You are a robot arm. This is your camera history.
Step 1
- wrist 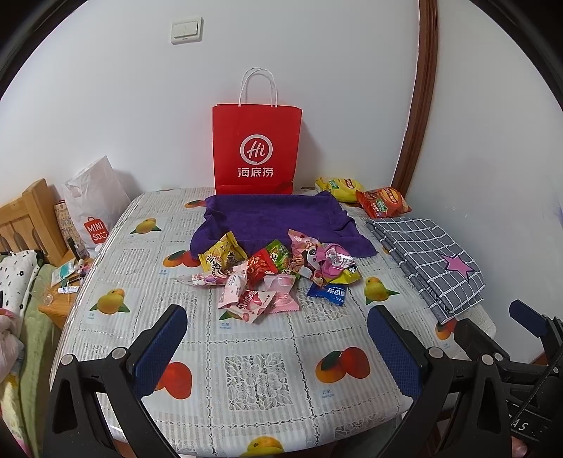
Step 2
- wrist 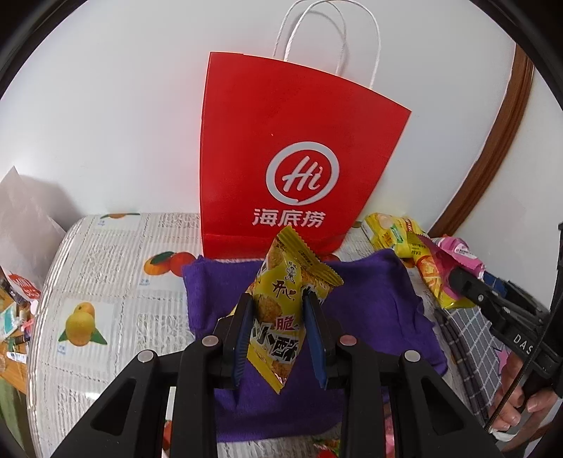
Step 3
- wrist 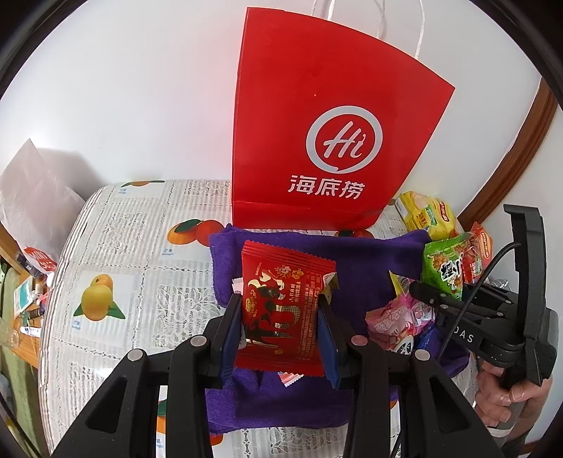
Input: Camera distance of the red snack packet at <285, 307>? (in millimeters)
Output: 103 mm
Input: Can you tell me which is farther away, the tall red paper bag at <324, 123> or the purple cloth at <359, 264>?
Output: the purple cloth
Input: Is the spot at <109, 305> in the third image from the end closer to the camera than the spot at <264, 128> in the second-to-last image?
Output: no
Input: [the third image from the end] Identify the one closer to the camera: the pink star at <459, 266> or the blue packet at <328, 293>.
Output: the blue packet
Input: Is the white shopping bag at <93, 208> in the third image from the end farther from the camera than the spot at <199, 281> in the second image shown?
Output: yes
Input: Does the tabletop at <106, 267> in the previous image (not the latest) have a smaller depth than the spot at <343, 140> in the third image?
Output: no
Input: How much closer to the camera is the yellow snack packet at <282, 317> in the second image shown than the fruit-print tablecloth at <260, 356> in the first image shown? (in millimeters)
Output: 149 mm
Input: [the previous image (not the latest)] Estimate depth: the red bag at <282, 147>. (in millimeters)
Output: 199 mm
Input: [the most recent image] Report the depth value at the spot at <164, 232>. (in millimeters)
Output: 275 mm
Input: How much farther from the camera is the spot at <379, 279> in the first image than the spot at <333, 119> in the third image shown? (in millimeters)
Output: 223 mm
